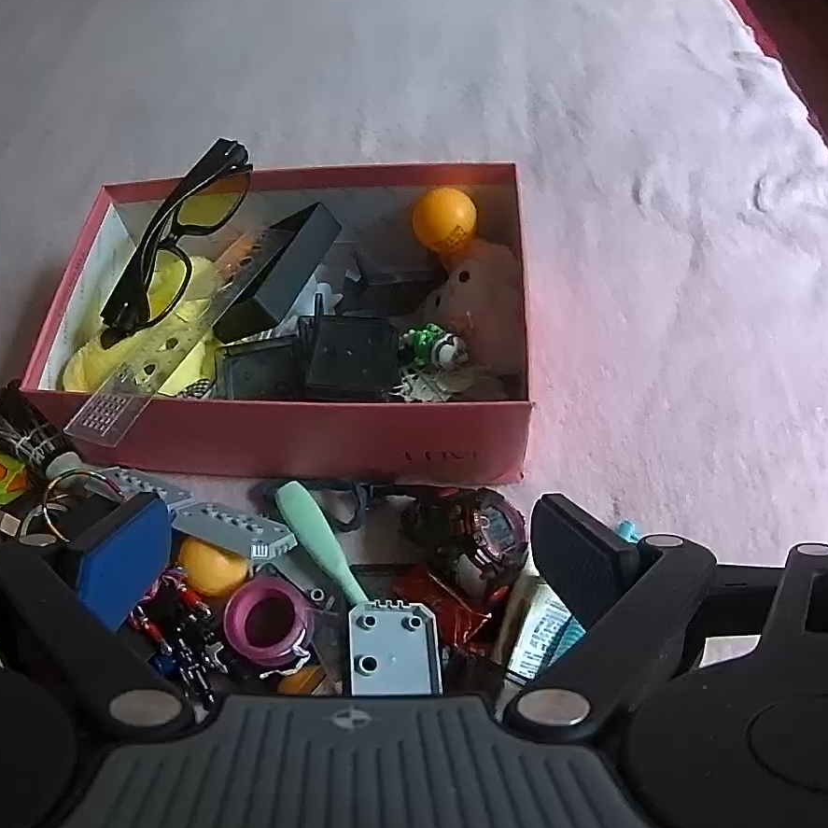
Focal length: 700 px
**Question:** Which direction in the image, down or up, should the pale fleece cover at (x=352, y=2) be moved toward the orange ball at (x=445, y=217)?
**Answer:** down

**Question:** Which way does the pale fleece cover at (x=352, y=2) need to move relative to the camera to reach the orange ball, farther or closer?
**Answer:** closer

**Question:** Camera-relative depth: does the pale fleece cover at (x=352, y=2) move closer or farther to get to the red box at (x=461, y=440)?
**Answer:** closer

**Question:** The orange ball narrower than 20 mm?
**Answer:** no

